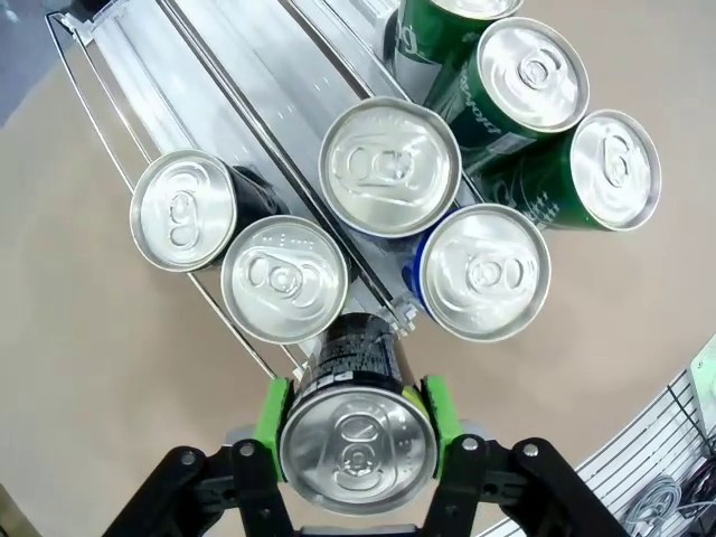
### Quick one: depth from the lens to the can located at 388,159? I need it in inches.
5.6 in

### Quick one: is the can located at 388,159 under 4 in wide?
yep

